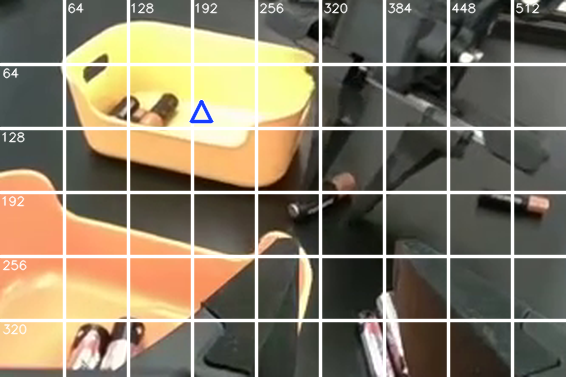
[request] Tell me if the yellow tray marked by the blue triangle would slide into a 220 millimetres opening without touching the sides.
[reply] yes
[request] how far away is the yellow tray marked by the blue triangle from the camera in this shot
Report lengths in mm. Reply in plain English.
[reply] The depth is 433 millimetres.
